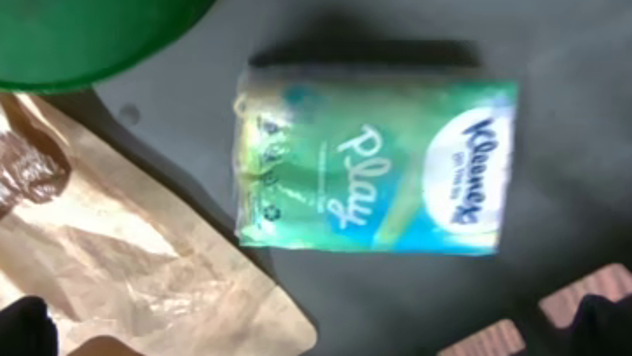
direct distance the surface at x=482, y=47–the surface at x=292, y=201 (millimeters) = 75
the surface at x=138, y=318 depth estimate (millimeters) = 174
the surface at x=138, y=318 distance from the surface at x=451, y=72 (millimeters) = 122
Euclidean distance the surface at x=320, y=58 to the surface at x=563, y=288 (millimeters) = 103
less depth (the surface at x=486, y=95 vs the surface at x=482, y=47) = surface at x=486, y=95
